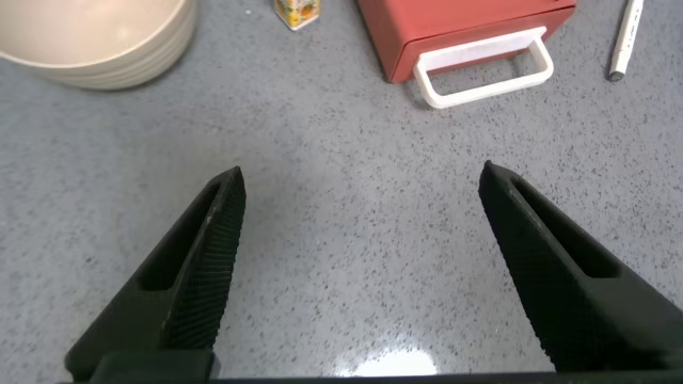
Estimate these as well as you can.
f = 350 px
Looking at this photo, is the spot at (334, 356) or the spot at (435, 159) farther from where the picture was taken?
spot at (435, 159)
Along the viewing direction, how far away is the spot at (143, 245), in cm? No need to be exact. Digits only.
33
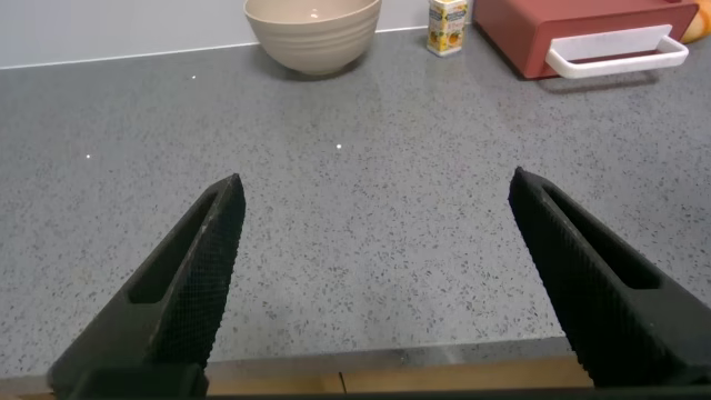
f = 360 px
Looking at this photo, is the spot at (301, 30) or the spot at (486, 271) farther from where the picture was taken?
spot at (301, 30)
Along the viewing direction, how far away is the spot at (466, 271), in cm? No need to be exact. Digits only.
29
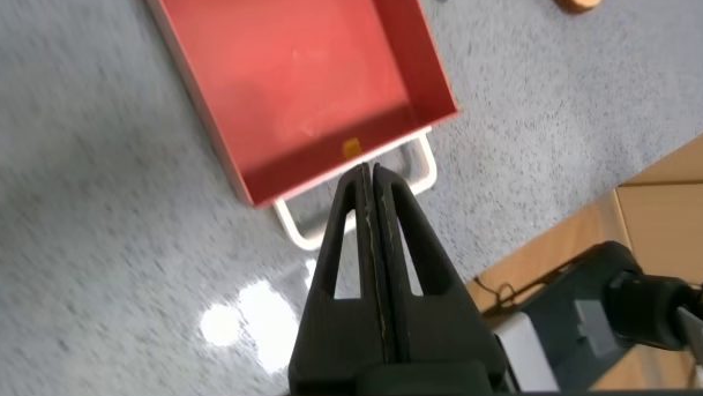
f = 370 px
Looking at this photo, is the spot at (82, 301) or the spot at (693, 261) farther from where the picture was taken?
spot at (693, 261)
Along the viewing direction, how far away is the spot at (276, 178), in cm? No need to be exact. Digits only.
31
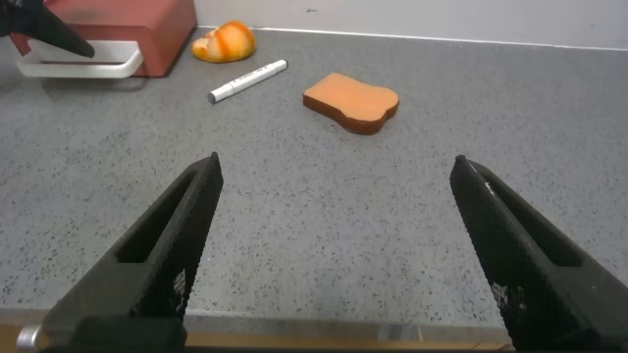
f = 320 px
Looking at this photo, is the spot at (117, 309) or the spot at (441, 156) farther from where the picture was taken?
spot at (441, 156)
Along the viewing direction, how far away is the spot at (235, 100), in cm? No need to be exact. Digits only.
45
